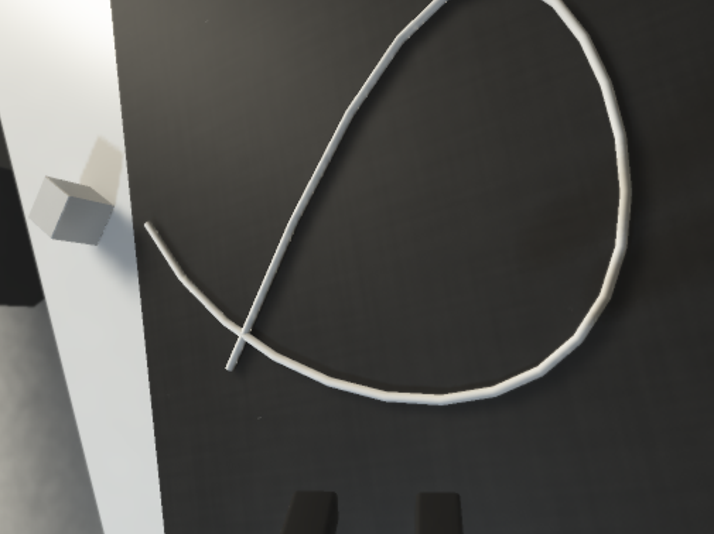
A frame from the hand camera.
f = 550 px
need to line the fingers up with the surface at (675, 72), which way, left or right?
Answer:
Right.
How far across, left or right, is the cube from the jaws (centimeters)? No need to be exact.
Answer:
16 centimetres left.
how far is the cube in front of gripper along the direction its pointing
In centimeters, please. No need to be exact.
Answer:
15 centimetres.
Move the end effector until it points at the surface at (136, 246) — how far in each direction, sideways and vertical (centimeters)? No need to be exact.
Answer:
13 centimetres left, 2 centimetres up.
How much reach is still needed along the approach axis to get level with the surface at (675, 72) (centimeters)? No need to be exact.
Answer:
7 centimetres.
